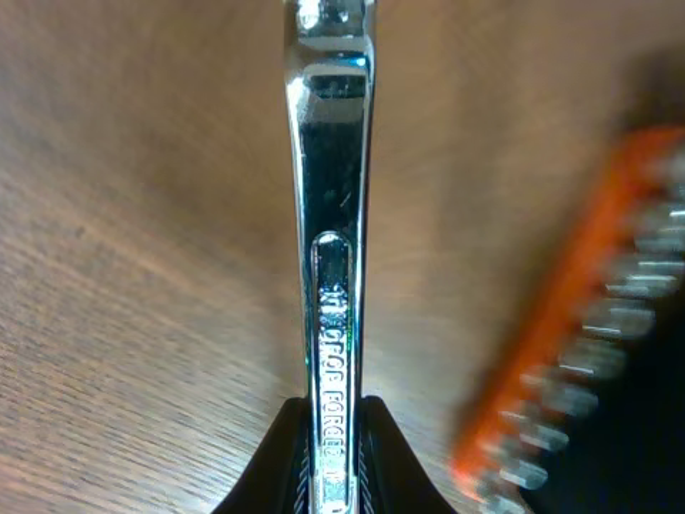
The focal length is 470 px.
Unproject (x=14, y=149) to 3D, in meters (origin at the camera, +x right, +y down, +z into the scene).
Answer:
(-0.070, -0.023, 0.097)

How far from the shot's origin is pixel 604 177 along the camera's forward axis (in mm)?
133

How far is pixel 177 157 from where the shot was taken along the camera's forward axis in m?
0.105

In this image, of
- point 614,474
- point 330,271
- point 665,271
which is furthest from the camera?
point 614,474

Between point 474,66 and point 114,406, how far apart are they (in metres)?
0.126

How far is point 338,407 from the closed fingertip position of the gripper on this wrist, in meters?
0.016

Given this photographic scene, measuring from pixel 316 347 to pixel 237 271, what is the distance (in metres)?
0.046

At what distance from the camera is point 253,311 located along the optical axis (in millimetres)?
120

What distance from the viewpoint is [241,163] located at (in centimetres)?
10.9

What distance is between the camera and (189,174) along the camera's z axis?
0.350 ft

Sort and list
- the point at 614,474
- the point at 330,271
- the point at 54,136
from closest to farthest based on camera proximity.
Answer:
the point at 330,271 → the point at 54,136 → the point at 614,474

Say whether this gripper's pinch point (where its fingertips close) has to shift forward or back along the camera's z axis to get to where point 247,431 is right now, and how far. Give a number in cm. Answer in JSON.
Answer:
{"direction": "forward", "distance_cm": 3.5}

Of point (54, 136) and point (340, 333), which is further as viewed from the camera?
point (54, 136)

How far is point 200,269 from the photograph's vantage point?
0.373ft

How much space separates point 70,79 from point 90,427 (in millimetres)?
86

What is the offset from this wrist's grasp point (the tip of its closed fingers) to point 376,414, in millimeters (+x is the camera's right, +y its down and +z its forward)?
(8, -6, -13)

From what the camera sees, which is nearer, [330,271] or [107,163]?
[330,271]

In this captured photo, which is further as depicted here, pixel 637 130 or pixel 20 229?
pixel 637 130

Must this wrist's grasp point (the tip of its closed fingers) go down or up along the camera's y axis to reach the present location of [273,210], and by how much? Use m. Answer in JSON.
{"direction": "up", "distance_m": 0.045}

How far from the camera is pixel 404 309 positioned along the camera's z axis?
0.429 ft

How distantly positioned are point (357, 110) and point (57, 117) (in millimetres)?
72

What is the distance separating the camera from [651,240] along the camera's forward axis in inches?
4.67

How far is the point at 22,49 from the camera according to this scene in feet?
0.303

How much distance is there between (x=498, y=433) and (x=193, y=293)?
0.097 m

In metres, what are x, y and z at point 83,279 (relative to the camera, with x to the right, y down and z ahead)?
(-0.061, 0.005, 0.108)

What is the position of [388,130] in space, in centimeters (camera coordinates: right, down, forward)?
(1.1, -3.1, 11.5)

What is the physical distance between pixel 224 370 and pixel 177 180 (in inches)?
2.02
